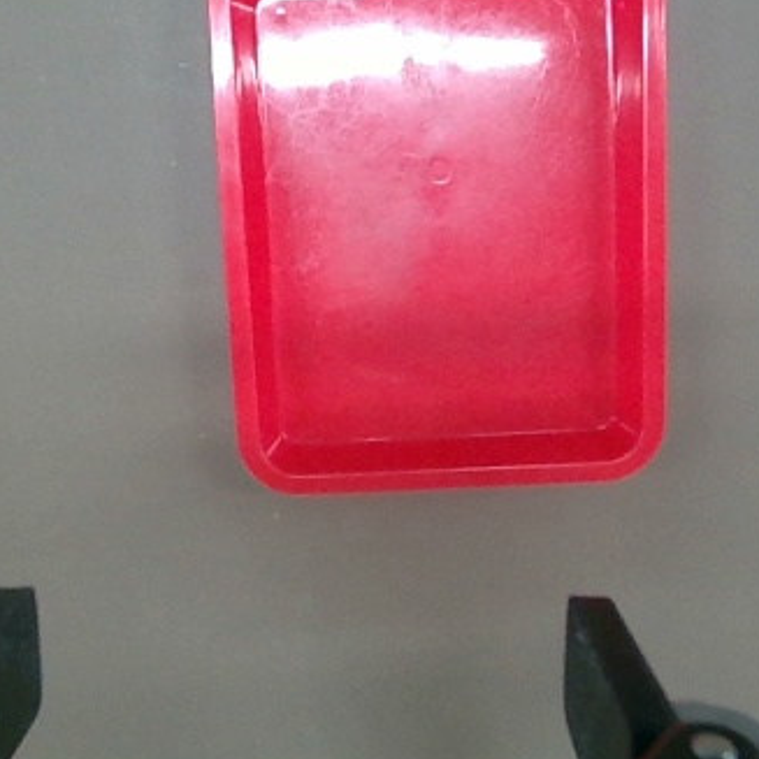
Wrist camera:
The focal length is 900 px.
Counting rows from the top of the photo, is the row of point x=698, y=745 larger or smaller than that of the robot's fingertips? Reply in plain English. The row number is larger for point x=698, y=745.
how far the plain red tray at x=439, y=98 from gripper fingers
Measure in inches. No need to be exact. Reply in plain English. About 17 inches from the plain red tray at x=439, y=98.
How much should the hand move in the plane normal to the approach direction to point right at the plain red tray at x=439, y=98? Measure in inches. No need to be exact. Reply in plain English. To center the plain red tray at x=439, y=98 on the tool axis, the gripper moves 2 inches to the right and 5 inches up.
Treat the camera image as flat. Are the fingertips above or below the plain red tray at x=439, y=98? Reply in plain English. In the camera image, the fingertips are below the plain red tray at x=439, y=98.
